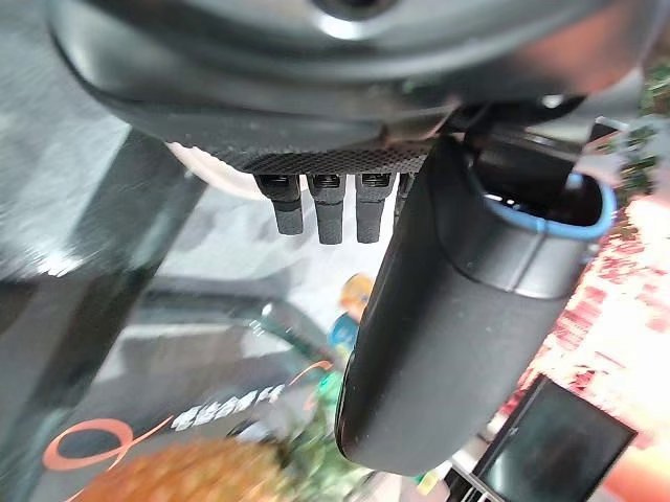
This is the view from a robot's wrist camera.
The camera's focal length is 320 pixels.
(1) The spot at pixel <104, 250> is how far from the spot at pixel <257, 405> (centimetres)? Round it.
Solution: Looks like 36 cm.
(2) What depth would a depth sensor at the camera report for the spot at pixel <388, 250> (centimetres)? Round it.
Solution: About 7 cm.
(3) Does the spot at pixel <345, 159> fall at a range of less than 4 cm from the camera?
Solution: No
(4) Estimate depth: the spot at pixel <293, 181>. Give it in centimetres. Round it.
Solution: I'd estimate 14 cm.
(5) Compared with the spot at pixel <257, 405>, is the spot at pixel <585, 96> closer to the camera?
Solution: Yes
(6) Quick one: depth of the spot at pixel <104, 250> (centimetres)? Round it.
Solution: 24 cm or so.
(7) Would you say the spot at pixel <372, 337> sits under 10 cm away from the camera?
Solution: Yes
